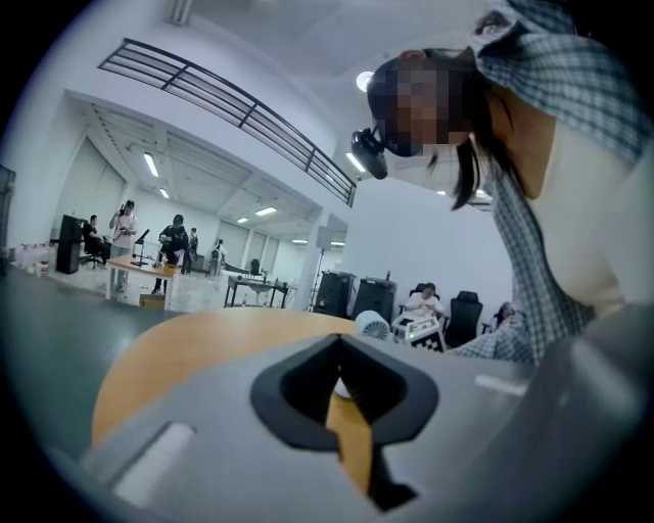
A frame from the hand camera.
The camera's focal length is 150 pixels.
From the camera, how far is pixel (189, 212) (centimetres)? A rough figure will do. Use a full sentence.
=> In this image, the depth of pixel (189, 212) is roughly 381 centimetres.
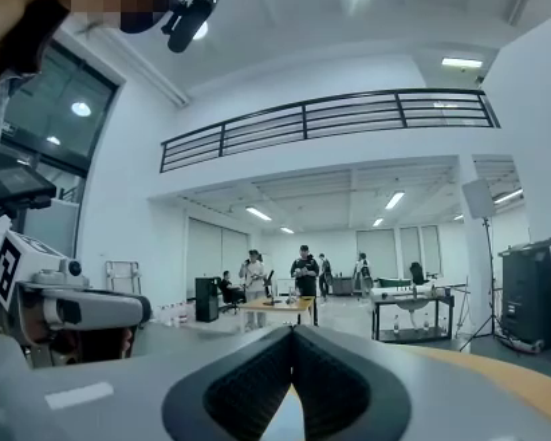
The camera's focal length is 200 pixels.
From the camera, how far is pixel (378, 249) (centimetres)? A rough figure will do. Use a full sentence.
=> In this image, the depth of pixel (378, 249) is roughly 493 centimetres.
